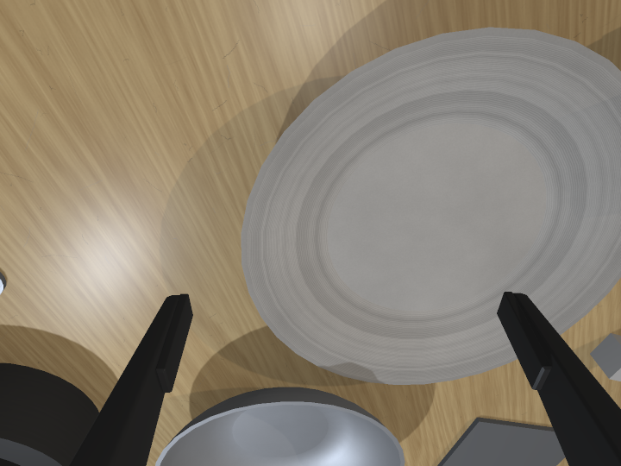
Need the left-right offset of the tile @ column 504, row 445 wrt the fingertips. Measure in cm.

Right 15.5 cm.

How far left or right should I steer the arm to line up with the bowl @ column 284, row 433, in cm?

Left 2.9 cm.

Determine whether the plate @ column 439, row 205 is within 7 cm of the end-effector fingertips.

No.

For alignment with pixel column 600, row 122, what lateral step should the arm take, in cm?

Right 12.5 cm.

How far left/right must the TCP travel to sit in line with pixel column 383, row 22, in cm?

Right 2.2 cm.

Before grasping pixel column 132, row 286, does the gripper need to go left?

Yes.

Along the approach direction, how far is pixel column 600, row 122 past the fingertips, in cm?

10.7 cm.

